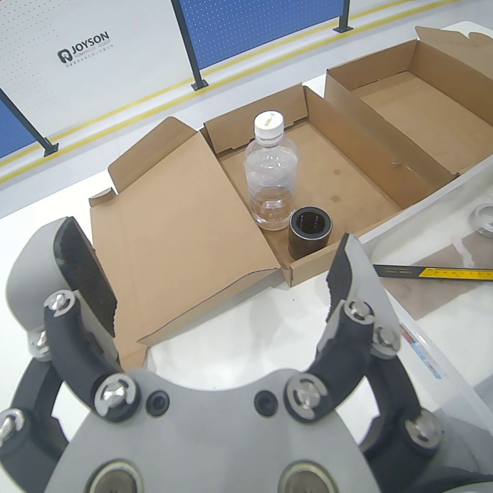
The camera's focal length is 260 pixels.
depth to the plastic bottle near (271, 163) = 0.30 meters
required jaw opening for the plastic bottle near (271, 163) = 0.06 meters
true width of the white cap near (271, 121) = 0.03 meters
